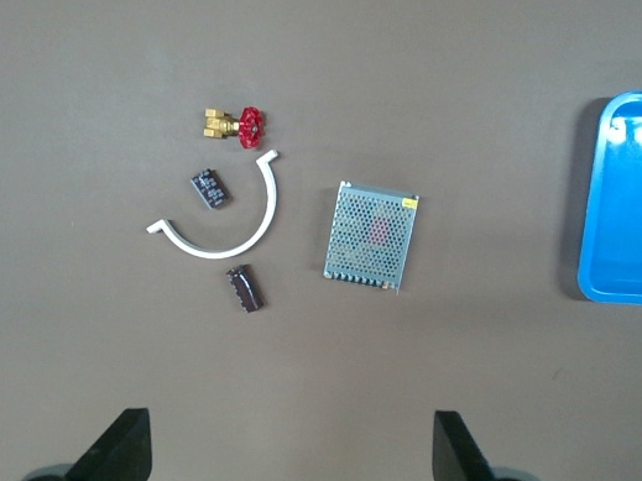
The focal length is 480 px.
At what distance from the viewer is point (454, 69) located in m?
0.612

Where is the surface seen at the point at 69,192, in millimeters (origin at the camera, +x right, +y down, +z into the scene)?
(-342, -65, 652)

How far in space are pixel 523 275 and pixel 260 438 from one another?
0.440 meters

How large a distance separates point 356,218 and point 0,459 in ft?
2.135

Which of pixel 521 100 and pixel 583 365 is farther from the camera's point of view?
pixel 583 365

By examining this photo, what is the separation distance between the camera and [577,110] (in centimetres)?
61.4

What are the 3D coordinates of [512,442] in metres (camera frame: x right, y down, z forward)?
(0.277, 0.291, 0.678)

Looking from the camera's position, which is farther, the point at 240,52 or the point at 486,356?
the point at 486,356

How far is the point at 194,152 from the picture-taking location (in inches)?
25.14

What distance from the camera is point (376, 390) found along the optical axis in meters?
0.675

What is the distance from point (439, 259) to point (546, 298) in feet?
0.514

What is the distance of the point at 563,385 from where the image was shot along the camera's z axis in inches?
26.14

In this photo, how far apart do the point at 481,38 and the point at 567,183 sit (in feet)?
0.710

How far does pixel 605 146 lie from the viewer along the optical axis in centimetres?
58.7

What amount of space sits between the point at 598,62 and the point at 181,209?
0.569m

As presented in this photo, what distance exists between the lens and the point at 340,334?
666mm

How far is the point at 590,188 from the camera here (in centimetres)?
59.6

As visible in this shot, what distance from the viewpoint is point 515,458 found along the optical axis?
681 millimetres

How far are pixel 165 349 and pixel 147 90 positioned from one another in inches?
13.93

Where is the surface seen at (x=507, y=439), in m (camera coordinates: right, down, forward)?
(0.269, 0.287, 0.678)

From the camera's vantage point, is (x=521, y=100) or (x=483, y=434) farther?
(x=483, y=434)
